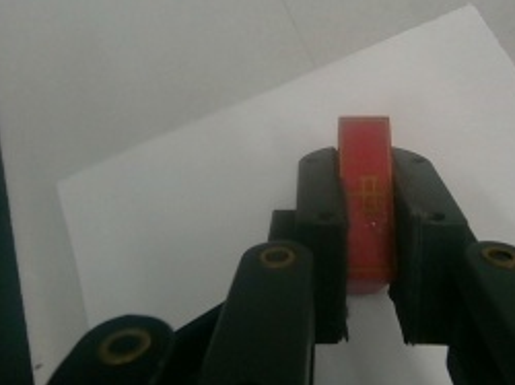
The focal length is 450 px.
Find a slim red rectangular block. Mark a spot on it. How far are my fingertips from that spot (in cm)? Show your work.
Where the fingertips would meet: pixel (356, 188), depth: about 11.2 cm
Slim red rectangular block: pixel (365, 188), depth: about 9.1 cm
Ahead = object depth - fingertip depth = 9.1 - 11.2 = -2.1 cm
Right of the fingertips: about 0.0 cm
Down from the fingertips: about -0.1 cm
Total distance = sqrt(ahead^2 + right^2 + down^2) = sqrt((-2.1)^2 + 0.0^2 + (-0.1)^2) = 2.1 cm
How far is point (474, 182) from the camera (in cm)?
12.9
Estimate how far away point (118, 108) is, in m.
0.15
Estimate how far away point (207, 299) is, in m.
0.12
